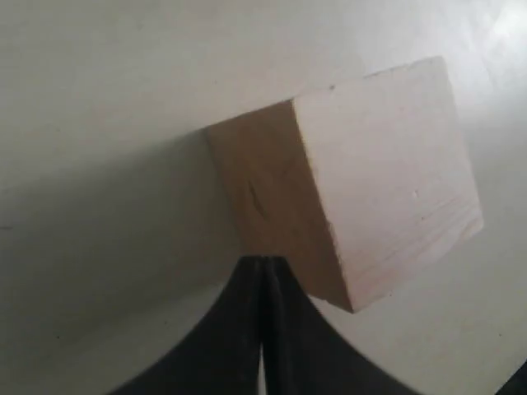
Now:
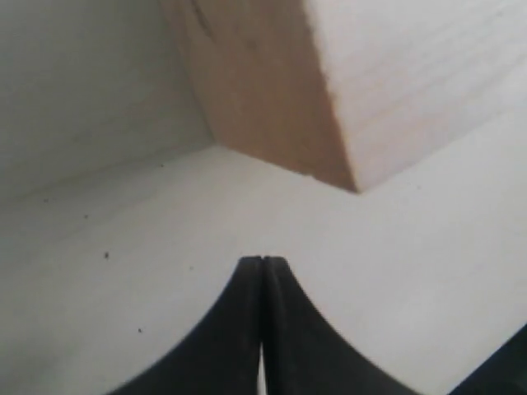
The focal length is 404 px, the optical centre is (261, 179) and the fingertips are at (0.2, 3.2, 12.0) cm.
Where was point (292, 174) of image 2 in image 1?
[314, 298]
